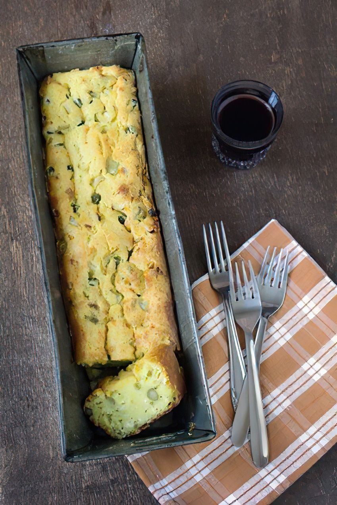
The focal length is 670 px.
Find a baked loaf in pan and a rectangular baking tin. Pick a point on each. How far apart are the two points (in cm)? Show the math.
Baked loaf in pan: pixel (110, 247), depth: about 56.8 cm
Rectangular baking tin: pixel (65, 367), depth: about 52.8 cm
Gap across the image: about 10.0 cm
Depth gap = 56.8 - 52.8 = 4.0 cm
Distance = sqrt(gap across the image^2 + depth gap^2) = sqrt(10.0^2 + 4.0^2) = 10.8 cm
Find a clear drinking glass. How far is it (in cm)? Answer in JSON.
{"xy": [245, 122], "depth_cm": 61.3}
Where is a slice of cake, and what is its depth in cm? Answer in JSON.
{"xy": [138, 393], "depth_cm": 53.2}
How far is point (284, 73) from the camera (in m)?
0.665
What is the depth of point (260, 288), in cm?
60.5
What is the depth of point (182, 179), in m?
0.643
